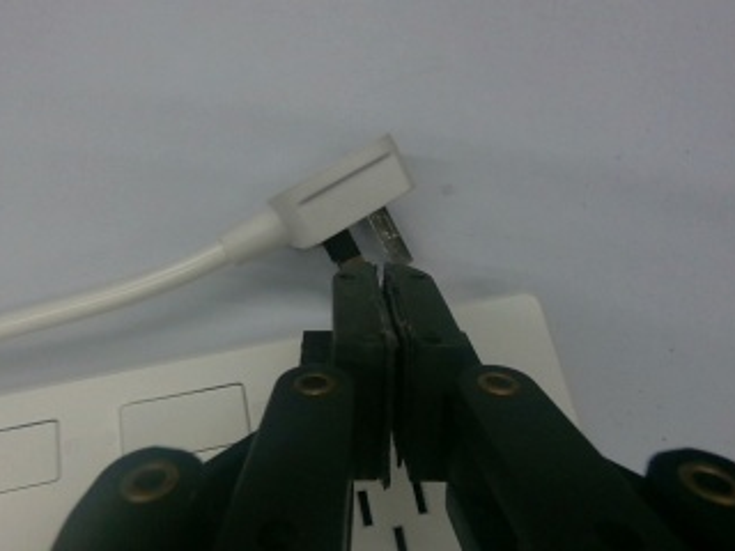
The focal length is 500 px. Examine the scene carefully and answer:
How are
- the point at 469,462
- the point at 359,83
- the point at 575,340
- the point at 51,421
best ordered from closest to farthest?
the point at 469,462 → the point at 51,421 → the point at 575,340 → the point at 359,83

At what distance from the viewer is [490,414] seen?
2.54 inches

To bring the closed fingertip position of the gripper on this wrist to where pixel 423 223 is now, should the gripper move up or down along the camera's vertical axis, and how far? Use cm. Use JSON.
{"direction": "up", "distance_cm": 2.3}

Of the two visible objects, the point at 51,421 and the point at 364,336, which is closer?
the point at 364,336

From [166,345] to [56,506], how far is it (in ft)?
0.162

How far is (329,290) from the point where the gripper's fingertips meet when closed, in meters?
0.042

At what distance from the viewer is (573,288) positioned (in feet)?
0.521

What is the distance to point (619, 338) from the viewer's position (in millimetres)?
155

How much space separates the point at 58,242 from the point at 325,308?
0.283 feet

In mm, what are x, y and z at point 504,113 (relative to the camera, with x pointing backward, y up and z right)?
(-176, 56, 47)

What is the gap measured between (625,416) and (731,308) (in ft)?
0.165

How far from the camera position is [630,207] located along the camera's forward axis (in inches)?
6.65

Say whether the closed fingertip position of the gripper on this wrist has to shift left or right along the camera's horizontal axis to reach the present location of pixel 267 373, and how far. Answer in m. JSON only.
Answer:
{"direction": "left", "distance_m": 0.025}

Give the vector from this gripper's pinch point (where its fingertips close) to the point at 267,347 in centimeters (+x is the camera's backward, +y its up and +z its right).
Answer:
(-0.8, -1.1, -2.6)

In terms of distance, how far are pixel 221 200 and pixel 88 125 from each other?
55mm

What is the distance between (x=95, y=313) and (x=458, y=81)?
0.140 metres

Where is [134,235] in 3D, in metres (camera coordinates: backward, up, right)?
(-0.152, 0.013, -0.074)

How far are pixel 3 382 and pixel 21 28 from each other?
0.128m

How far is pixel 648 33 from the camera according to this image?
19.1cm

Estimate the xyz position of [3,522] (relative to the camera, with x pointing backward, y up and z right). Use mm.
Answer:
(-105, -55, -81)

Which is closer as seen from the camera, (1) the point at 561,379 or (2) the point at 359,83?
(1) the point at 561,379

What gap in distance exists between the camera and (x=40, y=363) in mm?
139

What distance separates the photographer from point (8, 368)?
137 mm

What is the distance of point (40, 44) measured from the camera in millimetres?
171

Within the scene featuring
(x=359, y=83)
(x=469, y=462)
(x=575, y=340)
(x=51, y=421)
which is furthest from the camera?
(x=359, y=83)

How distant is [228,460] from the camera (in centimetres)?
6.5

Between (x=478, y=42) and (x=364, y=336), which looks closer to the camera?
(x=364, y=336)
